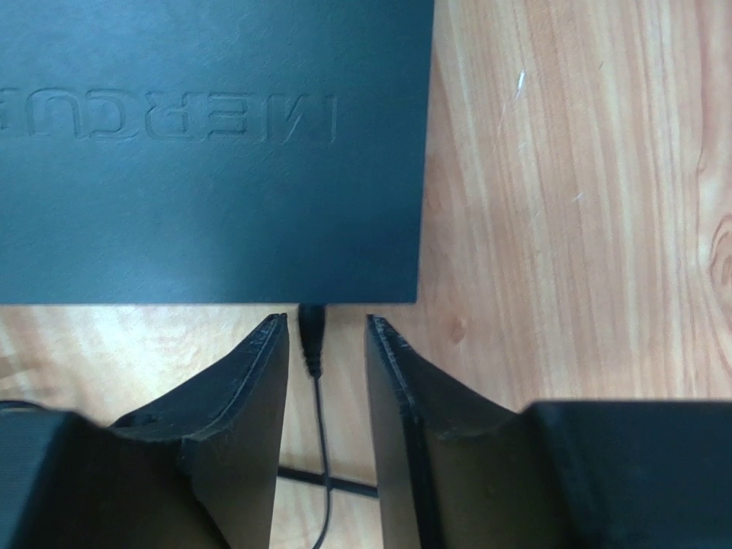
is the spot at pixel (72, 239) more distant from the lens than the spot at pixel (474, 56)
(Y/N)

N

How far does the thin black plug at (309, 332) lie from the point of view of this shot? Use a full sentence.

Seen from the camera, the thin black plug at (309, 332) lies at a depth of 162mm.

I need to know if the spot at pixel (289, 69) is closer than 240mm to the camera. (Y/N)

Y

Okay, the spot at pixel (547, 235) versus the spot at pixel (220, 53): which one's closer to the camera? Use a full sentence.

When the spot at pixel (547, 235) and the spot at pixel (220, 53) are compared by distance to the camera, the closer is the spot at pixel (220, 53).

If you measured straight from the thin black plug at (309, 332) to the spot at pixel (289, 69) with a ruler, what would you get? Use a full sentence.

As the crow flies, the thin black plug at (309, 332) to the spot at pixel (289, 69) is 81mm.

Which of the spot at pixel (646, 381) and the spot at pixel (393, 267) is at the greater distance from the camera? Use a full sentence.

Of the two, the spot at pixel (646, 381) and the spot at pixel (393, 267), the farther is the spot at pixel (646, 381).

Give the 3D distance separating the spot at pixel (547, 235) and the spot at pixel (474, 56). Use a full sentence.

The straight-line distance between the spot at pixel (547, 235) and the spot at pixel (474, 56) is 61mm.

